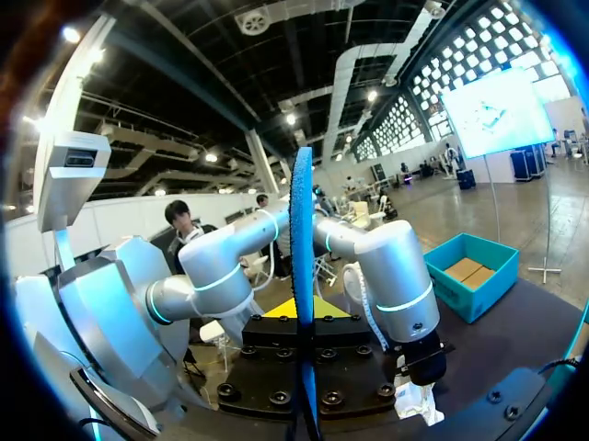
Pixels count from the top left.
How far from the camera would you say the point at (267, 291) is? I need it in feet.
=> Looks like 11.4 ft.
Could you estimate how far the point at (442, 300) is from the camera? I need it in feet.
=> I'd say 1.9 ft.
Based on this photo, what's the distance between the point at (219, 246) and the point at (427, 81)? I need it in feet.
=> I'd say 27.3 ft.
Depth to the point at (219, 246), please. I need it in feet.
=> About 1.2 ft.
